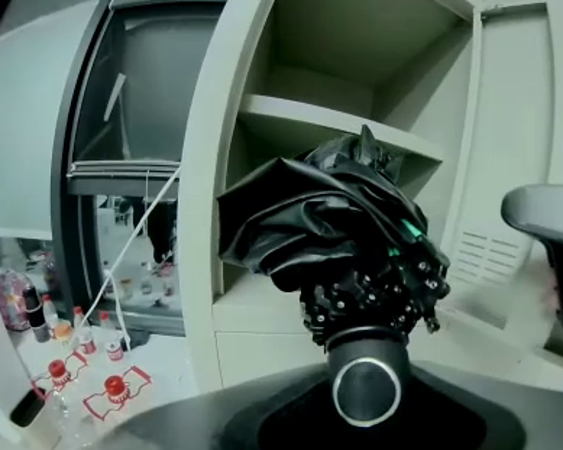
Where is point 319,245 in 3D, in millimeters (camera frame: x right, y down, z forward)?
(16, 9, 95)

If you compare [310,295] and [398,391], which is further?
[310,295]

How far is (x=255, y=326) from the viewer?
207 mm

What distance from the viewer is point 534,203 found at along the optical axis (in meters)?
0.054

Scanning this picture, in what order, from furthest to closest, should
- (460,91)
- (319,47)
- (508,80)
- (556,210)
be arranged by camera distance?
(319,47)
(460,91)
(508,80)
(556,210)

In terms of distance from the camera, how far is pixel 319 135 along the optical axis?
264mm

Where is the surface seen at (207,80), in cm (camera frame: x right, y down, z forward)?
(-6.6, -11.7, 17.1)

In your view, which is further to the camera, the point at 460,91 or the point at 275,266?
the point at 460,91

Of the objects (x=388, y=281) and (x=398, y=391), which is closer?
(x=398, y=391)

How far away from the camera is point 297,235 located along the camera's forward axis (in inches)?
3.85

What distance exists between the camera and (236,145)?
0.861 feet

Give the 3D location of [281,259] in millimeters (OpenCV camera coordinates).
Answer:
(0, 16, 100)

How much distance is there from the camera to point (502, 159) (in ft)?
0.481

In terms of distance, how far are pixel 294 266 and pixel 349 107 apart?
21.34 inches

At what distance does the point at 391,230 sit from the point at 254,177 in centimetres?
6.7

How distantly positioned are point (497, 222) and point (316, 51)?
1.548 feet

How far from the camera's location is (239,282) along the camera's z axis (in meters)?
0.262

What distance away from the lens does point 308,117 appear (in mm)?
222

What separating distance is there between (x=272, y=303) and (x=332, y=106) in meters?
0.495

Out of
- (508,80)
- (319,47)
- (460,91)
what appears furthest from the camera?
(319,47)

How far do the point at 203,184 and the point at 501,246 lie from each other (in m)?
0.284

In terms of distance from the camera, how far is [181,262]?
7.69 inches

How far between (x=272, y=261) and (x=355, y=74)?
53.9 cm
